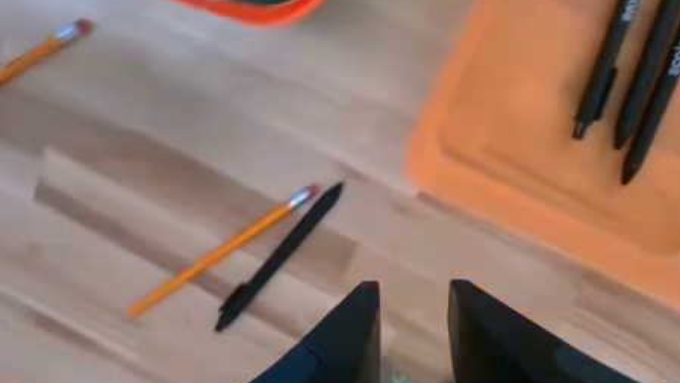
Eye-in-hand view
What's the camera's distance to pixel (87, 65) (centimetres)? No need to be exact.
Roughly 34 centimetres.
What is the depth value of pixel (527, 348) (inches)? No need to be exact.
Its depth is about 3 inches.
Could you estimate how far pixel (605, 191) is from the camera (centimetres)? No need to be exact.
Maybe 28 centimetres.
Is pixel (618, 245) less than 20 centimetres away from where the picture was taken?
no
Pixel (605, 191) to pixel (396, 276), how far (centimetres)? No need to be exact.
Around 14 centimetres.
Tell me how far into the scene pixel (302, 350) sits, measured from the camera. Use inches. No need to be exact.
Around 3 inches.
